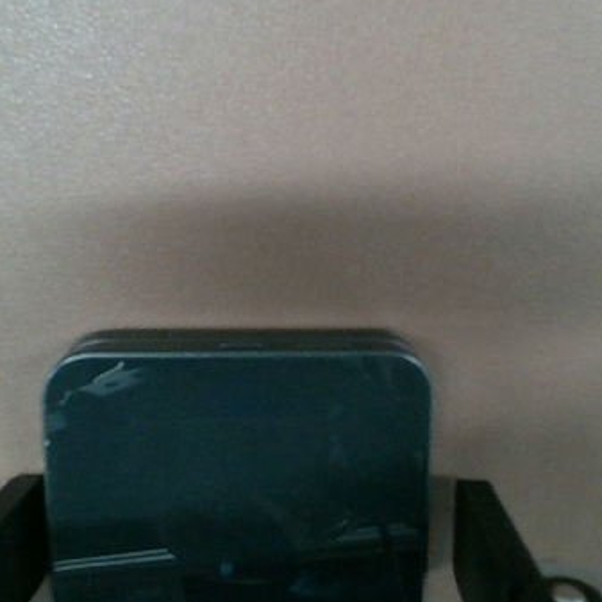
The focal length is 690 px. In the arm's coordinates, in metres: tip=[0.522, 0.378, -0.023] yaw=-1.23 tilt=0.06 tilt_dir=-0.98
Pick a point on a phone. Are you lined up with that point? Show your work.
Phone: pixel (238, 511)
Where the gripper would land: (259, 497)
Offset right in the picture ≈ -0.003 m
Offset up in the picture ≈ 0.013 m (measured in the arm's xy plane; from this camera angle, the point appears below the landing spot)
Picture right, in the arm's axes = (cos(yaw), sin(yaw)) = (cos(-1.23), sin(-1.23)) = (0.334, -0.942)
Picture up, in the arm's axes = (-sin(yaw), cos(yaw)) = (0.942, 0.334)
Move = offset right × picture right + offset up × picture up = -0.003 × (0.334, -0.942) + 0.013 × (0.942, 0.334) = (0.011, 0.007) m
New position = tip + move = (0.522, 0.378) + (0.011, 0.007) = (0.533, 0.385) m
Length of the move = √(0.011² + 0.007²) = 0.013 m
Lined up (within 0.02 m)? 0.013 < 0.02, so yes
